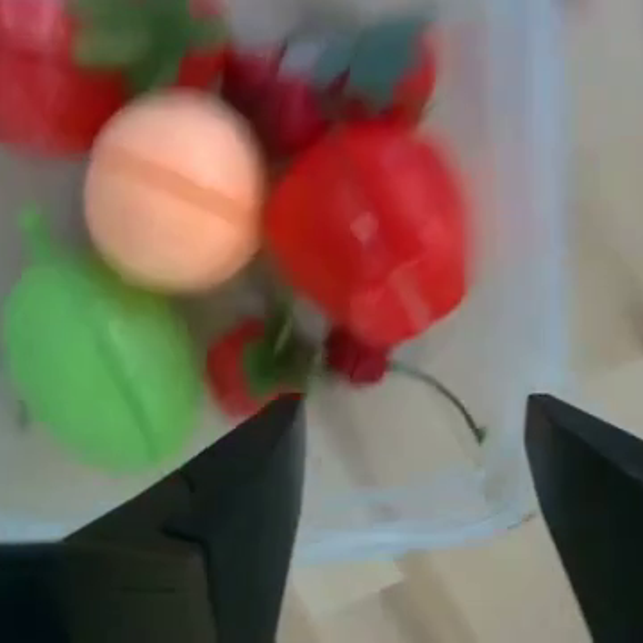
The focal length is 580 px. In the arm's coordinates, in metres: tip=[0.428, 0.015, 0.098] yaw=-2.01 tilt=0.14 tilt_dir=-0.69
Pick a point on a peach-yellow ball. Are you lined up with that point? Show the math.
Peach-yellow ball: at (174, 179)
Going straight down, the gripper lands at: (407, 345)
Offset right in the picture ≈ -0.058 m
Offset up in the picture ≈ 0.044 m
Picture right, in the arm's axes = (cos(yaw), sin(yaw)) = (cos(-2.01), sin(-2.01)) = (-0.425, -0.905)
Picture up, in the arm's axes = (-sin(yaw), cos(yaw)) = (0.905, -0.425)
Move = offset right × picture right + offset up × picture up = -0.058 × (-0.425, -0.905) + 0.044 × (0.905, -0.425) = (0.064, 0.034) m
Target = tip + move = (0.428, 0.015) + (0.064, 0.034) = (0.492, 0.049) m
Distance to move = √(0.064² + 0.034²) = 0.072 m
Lined up (within 0.02 m)? 0.072 ≥ 0.02, so no
